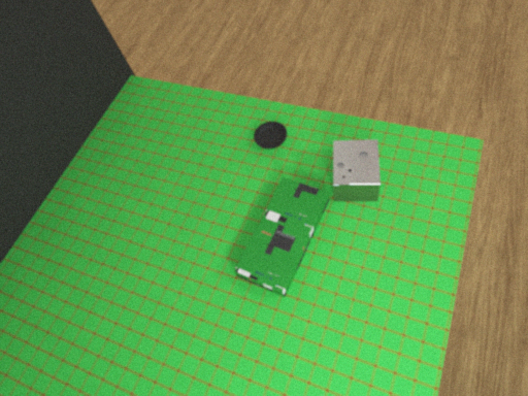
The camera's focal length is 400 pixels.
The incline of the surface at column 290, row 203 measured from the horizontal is 0°.
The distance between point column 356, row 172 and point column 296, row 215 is 13.5cm.
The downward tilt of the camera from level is 59°.
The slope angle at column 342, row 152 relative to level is 0°.
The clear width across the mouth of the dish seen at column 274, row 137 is 6.6cm.
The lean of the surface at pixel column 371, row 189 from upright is 1°.
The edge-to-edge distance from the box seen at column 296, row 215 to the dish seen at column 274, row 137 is 9.0cm.
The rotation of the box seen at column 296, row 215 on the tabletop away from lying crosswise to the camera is 64°.
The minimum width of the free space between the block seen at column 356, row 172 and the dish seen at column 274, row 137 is 11.2cm.
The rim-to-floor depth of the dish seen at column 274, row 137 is 1.0cm.
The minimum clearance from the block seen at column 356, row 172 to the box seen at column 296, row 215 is 0.8cm.
